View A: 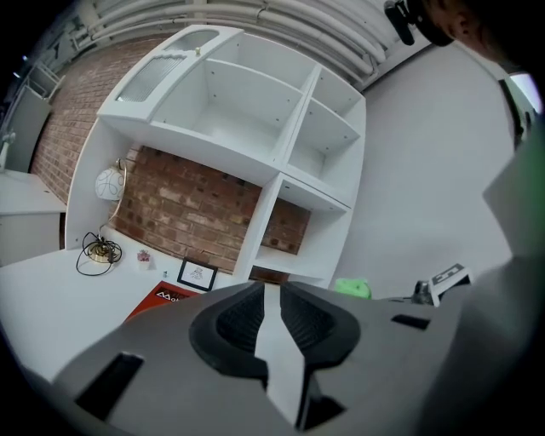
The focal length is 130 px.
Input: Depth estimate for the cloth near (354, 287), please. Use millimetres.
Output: 175 mm.
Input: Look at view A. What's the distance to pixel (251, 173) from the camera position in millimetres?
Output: 428 mm.
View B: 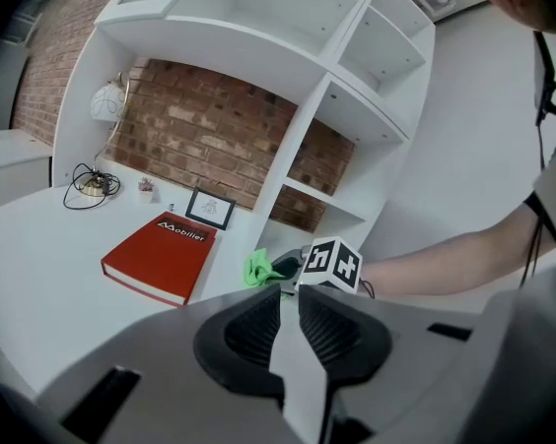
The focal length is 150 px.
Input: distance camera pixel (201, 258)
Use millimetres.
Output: 305 mm.
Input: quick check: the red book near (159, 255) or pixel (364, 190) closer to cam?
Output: The red book near (159, 255).
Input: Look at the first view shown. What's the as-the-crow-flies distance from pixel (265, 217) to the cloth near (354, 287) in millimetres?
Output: 248 mm.
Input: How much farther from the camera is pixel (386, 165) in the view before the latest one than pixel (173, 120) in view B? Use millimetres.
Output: 174 mm.
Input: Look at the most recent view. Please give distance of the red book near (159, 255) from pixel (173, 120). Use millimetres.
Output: 521 mm.
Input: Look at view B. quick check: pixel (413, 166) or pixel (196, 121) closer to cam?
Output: Pixel (196, 121).
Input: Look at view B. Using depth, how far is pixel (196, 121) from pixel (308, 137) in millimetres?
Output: 440 mm.
